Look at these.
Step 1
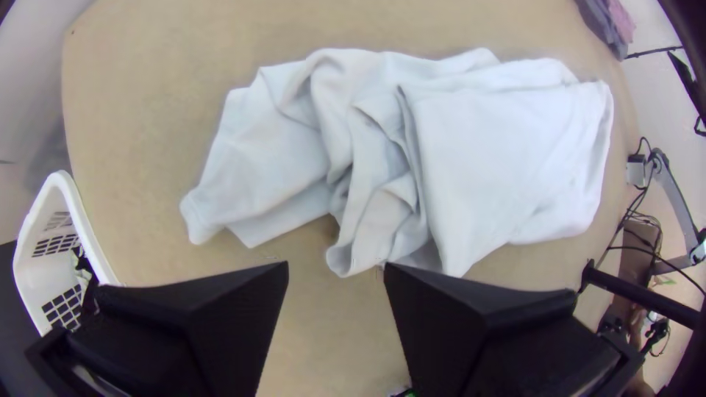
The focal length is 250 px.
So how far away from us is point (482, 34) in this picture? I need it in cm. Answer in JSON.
{"answer_cm": 21}
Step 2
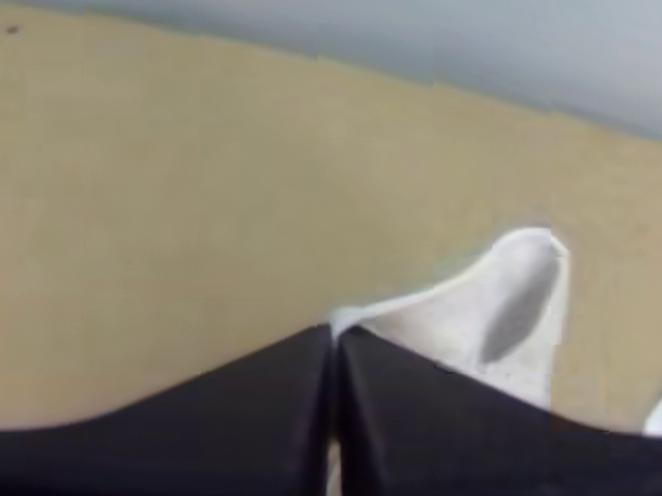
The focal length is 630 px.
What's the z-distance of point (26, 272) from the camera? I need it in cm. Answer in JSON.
{"answer_cm": 36}
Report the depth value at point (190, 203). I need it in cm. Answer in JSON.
{"answer_cm": 42}
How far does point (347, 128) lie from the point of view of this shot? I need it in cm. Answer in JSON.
{"answer_cm": 49}
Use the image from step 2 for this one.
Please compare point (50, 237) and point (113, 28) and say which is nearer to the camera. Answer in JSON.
{"answer": "point (50, 237)"}
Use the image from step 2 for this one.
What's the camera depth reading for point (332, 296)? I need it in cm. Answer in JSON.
{"answer_cm": 43}
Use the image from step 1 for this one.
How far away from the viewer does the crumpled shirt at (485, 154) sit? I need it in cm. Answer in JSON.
{"answer_cm": 15}
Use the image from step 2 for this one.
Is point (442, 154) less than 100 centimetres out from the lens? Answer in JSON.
{"answer": true}
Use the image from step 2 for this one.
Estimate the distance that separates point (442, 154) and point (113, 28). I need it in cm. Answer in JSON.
{"answer_cm": 29}
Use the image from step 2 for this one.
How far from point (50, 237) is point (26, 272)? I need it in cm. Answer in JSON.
{"answer_cm": 3}
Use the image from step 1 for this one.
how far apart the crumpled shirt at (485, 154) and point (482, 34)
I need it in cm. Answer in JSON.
{"answer_cm": 18}
